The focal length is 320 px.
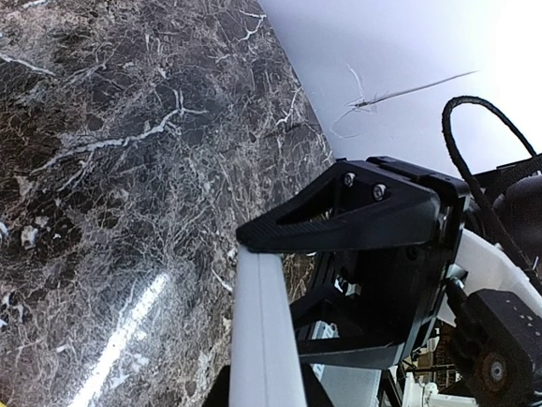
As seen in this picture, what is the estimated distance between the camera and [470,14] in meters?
0.510

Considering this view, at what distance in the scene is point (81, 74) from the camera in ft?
0.759

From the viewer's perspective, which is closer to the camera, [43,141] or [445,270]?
[445,270]

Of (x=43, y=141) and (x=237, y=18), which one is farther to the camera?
(x=237, y=18)

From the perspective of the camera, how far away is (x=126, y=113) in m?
0.271

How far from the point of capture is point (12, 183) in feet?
0.562

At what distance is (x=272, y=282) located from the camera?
0.322 feet

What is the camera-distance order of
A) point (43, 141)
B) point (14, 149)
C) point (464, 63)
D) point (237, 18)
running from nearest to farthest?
point (14, 149) < point (43, 141) < point (237, 18) < point (464, 63)

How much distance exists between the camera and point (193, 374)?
27.4cm

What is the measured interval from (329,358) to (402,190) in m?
0.084

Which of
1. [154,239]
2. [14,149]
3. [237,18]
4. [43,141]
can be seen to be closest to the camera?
[14,149]

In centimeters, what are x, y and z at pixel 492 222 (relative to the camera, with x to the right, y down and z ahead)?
(13.2, 1.1, 16.0)

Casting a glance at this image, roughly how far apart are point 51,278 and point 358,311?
0.670 ft

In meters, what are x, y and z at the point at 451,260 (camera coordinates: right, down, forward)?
(0.089, 0.028, 0.140)

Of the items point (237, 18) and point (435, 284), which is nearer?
point (435, 284)

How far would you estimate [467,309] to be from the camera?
0.356ft

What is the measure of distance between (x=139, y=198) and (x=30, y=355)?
16.1 centimetres

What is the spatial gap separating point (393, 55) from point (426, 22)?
0.356ft

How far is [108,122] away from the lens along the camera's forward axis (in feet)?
0.823

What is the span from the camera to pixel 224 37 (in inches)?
17.42

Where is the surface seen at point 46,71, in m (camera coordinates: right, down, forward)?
(-0.181, -0.108, 0.201)

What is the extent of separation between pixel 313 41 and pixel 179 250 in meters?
0.575
